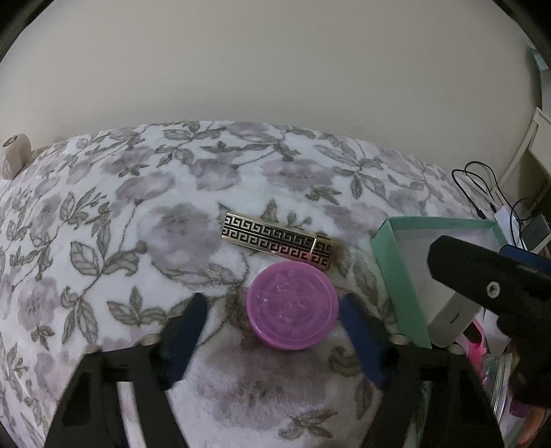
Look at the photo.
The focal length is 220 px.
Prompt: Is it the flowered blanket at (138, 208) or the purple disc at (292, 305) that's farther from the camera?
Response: the flowered blanket

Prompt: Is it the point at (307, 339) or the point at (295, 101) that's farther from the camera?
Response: the point at (295, 101)

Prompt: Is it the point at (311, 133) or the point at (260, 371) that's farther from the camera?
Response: the point at (311, 133)

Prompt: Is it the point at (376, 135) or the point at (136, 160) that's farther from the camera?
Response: the point at (376, 135)

